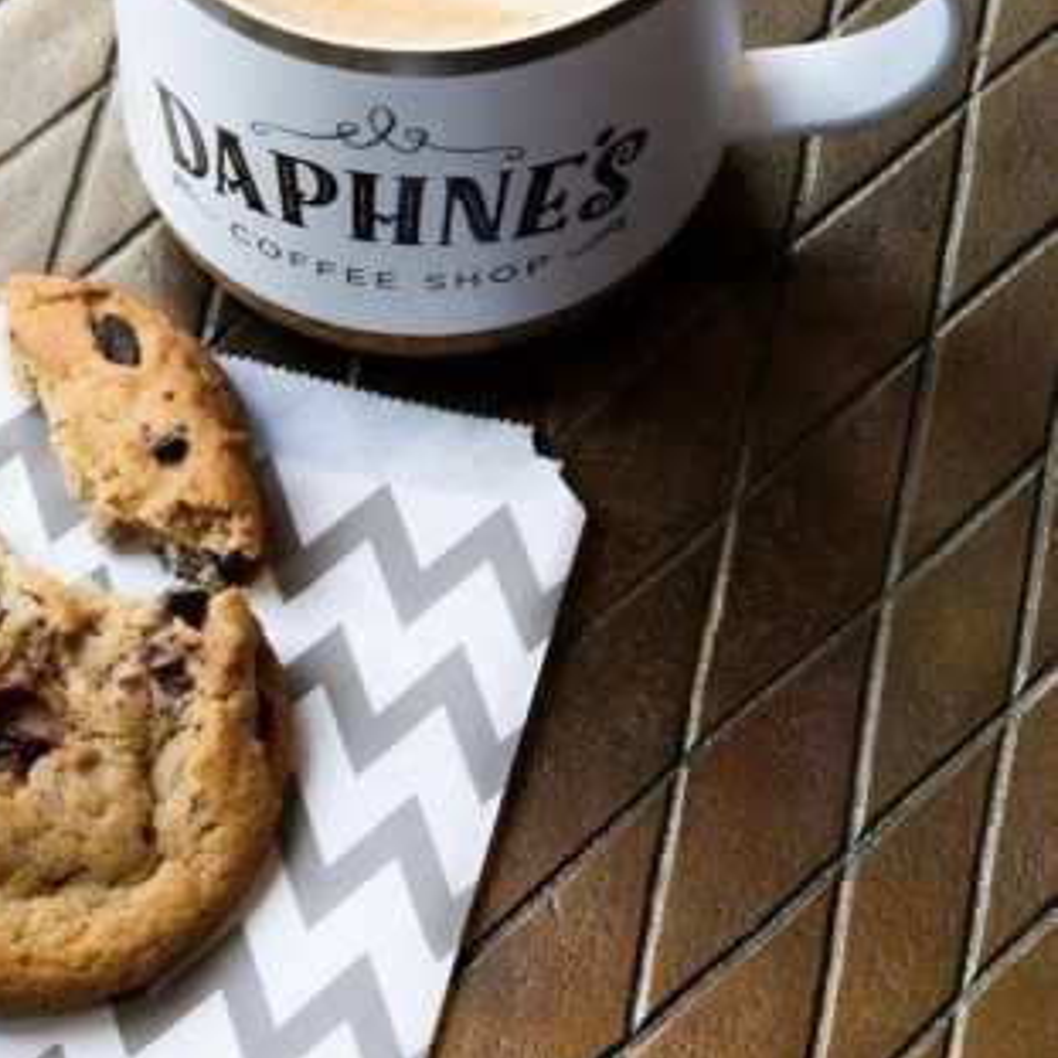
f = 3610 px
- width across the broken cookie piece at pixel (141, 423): 1.0 inches
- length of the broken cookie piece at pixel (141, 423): 2.0 inches
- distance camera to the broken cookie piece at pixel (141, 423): 19.4 inches
